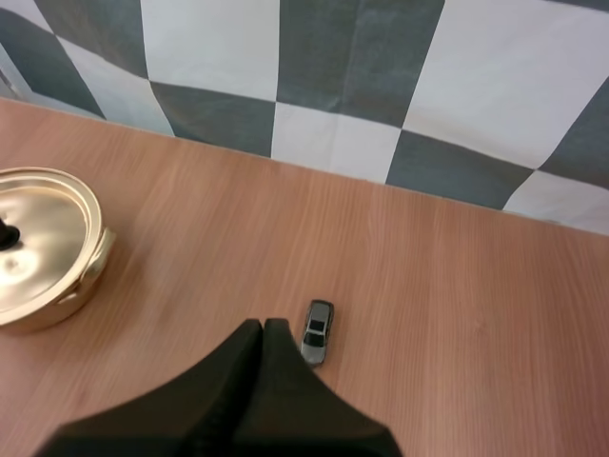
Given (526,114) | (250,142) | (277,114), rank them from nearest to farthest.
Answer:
(526,114) → (277,114) → (250,142)

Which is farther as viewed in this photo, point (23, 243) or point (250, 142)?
point (250, 142)

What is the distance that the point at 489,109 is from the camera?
379mm

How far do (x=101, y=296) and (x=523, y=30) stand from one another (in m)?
0.475

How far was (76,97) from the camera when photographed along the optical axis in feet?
1.829

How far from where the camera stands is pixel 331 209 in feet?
1.493

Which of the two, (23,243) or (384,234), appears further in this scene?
(384,234)

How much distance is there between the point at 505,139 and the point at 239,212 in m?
0.310

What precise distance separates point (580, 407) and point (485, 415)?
10.0 cm

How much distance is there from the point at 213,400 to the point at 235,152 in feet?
1.492

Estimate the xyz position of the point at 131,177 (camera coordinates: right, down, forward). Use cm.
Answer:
(-21.9, -6.9, 46.0)

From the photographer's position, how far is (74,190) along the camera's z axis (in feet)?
1.186

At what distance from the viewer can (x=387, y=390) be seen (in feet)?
1.161

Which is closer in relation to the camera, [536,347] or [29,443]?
[29,443]

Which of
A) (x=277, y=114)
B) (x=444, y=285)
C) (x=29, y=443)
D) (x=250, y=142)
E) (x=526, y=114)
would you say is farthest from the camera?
(x=250, y=142)

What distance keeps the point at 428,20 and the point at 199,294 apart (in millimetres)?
349

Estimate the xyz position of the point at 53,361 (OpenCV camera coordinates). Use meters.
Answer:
(-0.240, 0.122, 0.346)

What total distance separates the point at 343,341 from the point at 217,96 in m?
0.324

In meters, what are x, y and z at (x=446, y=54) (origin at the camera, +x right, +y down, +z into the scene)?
(0.135, -0.171, 0.353)

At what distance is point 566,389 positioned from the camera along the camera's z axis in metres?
0.367

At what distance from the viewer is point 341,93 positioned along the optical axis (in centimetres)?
41.9

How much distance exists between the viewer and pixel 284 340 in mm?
102

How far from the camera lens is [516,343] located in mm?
388
